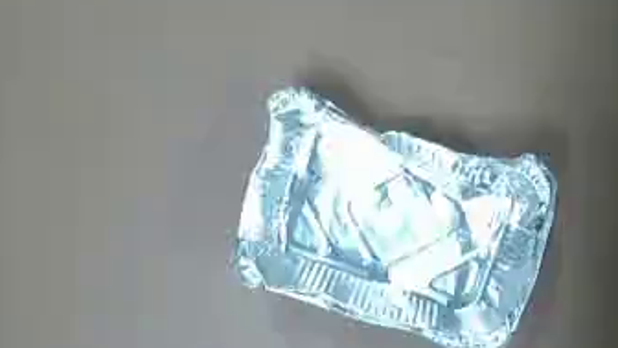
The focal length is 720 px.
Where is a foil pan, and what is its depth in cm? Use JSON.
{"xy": [396, 223], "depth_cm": 56.3}
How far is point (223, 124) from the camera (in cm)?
57.8
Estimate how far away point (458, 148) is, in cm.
56.6
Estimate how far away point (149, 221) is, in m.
0.596
